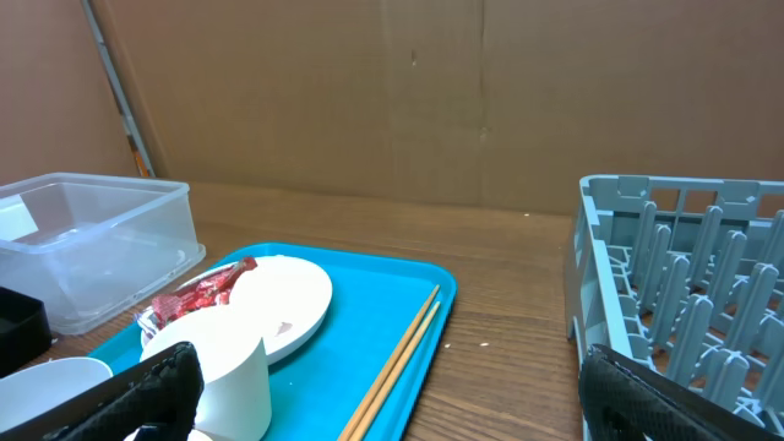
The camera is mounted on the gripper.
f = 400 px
Question: how far in front of the tool tip is the teal tray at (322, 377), along the approach
[centimetres] Answer in JSON.
Answer: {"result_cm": 17.7}

Question: Horizontally speaking, is the plate at (284, 289) right of the tool tip? Answer in JSON.
Answer: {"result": false}

Question: How far ahead of the fingertips is the plate at (284, 289), measured along the gripper's pointing direction, in centimetres? Answer in JSON.
Answer: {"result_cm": 30.0}

Question: Q: in the tool frame, how should the end effector translate to align with the teal tray, in centimetres? Answer in JSON. Use signs: + is right and down.
Answer: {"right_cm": -5.7, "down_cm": 19.1}

